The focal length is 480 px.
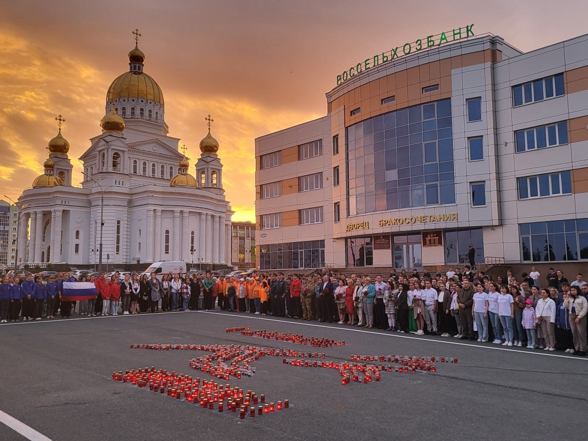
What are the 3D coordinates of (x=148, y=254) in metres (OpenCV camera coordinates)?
(-20.88, 4.86, 68.38)

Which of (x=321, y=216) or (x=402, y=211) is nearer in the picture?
(x=402, y=211)

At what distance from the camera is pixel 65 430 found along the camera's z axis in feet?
20.4

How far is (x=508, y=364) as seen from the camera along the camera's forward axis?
11.3 metres

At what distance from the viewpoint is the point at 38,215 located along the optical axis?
7297 cm

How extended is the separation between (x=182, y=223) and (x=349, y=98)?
3941 cm

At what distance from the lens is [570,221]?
29903 millimetres

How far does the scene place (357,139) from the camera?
39954 millimetres

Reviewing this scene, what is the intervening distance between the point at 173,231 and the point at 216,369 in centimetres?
6308

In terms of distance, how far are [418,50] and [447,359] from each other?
29628 millimetres

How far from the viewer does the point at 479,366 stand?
10.9 meters

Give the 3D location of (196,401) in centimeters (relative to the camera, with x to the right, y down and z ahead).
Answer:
(-158, 292, 772)

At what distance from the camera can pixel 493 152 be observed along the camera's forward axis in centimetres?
3290

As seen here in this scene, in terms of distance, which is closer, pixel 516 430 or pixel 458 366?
pixel 516 430

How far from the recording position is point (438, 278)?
1780cm

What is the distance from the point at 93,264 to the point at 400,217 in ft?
166

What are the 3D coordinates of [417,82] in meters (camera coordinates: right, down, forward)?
(9.22, -10.23, 35.65)

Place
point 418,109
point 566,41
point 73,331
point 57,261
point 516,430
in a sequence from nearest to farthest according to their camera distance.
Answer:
point 516,430
point 73,331
point 566,41
point 418,109
point 57,261

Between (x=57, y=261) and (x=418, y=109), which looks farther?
(x=57, y=261)

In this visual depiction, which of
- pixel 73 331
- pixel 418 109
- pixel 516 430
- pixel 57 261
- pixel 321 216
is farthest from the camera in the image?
pixel 57 261

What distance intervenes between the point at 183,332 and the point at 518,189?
25.1 m

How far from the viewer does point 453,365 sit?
11.1m

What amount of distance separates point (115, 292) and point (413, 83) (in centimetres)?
2559
